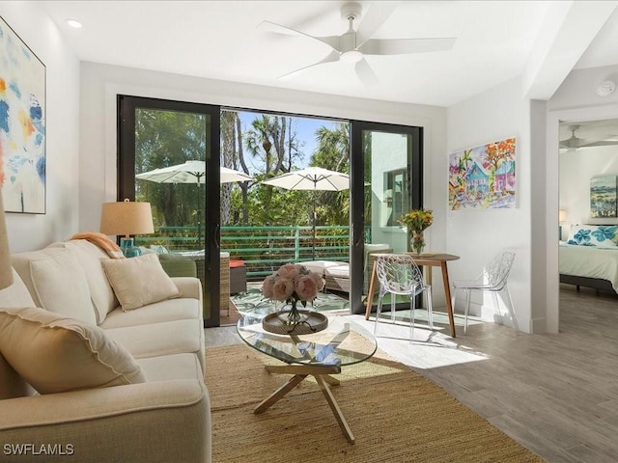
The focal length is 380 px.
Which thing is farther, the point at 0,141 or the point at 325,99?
the point at 325,99

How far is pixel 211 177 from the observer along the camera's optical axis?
3.75m

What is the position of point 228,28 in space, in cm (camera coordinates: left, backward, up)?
(60, -280, 150)

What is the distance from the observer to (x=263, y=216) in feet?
24.8

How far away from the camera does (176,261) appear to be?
3.47 m

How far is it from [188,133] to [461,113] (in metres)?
3.14

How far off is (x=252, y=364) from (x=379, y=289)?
6.89 ft

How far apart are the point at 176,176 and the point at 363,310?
2.55 metres

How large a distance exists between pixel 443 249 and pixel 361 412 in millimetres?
3131

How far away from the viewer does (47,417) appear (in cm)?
88

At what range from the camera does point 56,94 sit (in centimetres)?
276

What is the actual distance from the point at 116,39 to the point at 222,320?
9.14 feet

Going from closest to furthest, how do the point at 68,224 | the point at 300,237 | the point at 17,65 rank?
the point at 17,65 → the point at 68,224 → the point at 300,237

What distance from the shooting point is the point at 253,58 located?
3.31 meters

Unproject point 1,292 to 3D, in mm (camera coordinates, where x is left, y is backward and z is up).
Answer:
(990, -1220, -197)

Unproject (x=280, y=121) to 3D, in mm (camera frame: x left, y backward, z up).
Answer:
(591, -7863, 2295)

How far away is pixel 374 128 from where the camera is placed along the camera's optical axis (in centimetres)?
445

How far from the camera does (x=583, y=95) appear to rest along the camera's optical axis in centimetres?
355

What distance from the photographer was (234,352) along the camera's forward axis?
3.05m

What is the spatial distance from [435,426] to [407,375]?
0.65 meters

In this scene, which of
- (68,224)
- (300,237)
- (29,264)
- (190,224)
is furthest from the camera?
(300,237)

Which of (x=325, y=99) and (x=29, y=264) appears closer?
(x=29, y=264)

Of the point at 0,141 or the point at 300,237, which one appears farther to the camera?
the point at 300,237
